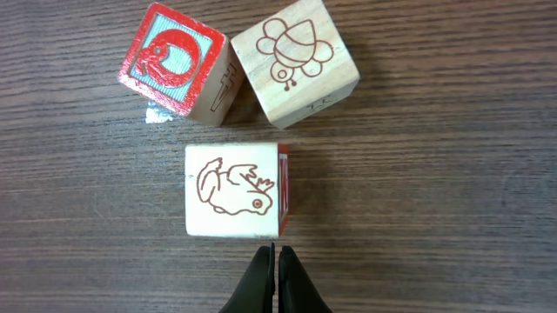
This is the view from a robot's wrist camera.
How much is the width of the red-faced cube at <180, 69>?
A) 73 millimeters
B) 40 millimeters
B)
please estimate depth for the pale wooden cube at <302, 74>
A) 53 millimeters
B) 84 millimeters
B)
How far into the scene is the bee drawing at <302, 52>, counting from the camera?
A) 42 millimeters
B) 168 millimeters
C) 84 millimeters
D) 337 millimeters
C)
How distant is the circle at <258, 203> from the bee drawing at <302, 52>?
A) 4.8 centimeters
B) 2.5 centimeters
A)
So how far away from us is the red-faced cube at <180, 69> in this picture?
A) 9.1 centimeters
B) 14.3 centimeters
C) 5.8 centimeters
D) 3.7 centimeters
A)
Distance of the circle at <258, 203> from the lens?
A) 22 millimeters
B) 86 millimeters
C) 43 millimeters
B)
